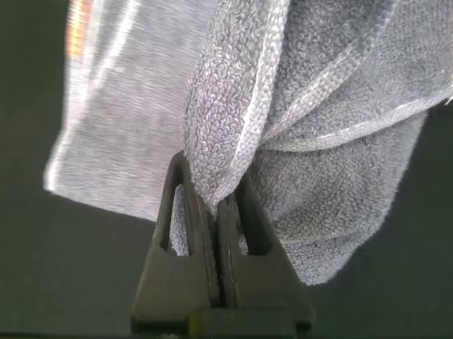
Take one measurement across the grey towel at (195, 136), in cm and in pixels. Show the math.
Physical size ≈ 19.1 cm
Endpoints: (62, 133), (413, 143)
Apparent size = √((413 − 62)² + (143 − 133)²) = 351 px
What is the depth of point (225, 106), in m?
0.112
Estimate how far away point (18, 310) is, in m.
0.189
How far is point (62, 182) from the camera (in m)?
0.175
